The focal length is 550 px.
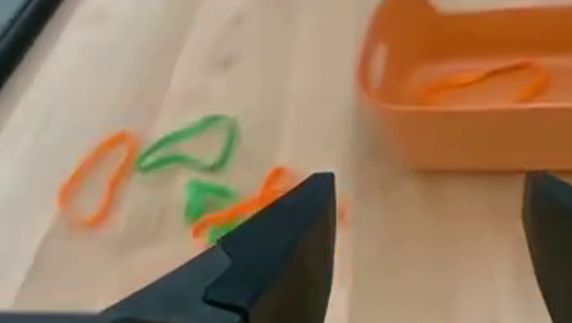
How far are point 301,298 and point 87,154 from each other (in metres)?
0.35

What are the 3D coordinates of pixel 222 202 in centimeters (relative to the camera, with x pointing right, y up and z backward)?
(-3.4, -2.2, -32.7)

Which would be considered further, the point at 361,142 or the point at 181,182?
the point at 181,182

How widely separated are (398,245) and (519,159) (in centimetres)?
7.2

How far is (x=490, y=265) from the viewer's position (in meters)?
0.25

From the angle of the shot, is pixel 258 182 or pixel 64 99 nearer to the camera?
pixel 258 182

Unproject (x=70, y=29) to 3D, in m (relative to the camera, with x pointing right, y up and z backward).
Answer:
(-0.190, 0.120, -0.527)

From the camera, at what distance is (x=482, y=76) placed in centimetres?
31.0

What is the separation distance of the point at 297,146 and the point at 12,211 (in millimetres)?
188

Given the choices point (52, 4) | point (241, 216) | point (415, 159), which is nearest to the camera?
point (415, 159)

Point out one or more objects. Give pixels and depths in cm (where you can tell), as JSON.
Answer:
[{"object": "orange basket", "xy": [526, 77], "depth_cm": 30.0}, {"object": "orange rubber band", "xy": [482, 77]}]

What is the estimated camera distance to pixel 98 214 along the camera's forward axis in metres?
0.35

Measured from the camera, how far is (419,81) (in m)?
0.32

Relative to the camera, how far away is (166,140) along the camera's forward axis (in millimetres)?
378

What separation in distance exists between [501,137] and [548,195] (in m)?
0.16

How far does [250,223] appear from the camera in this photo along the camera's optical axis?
0.08 metres

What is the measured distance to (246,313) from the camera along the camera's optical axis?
0.201ft

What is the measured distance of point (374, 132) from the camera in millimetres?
323
